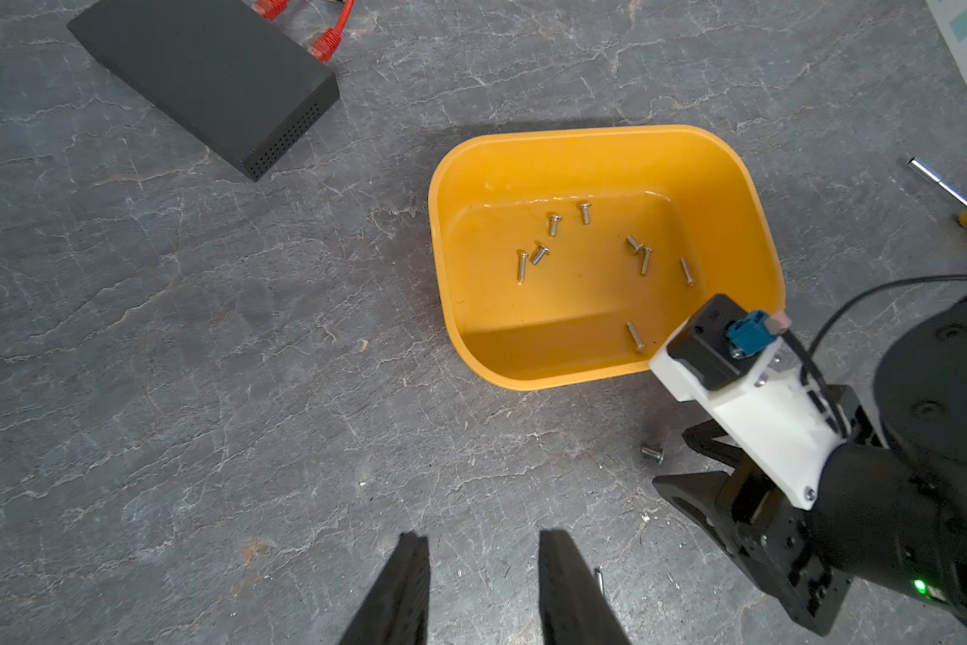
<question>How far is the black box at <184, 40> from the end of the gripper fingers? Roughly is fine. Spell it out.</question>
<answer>Thirty-nine centimetres.</answer>
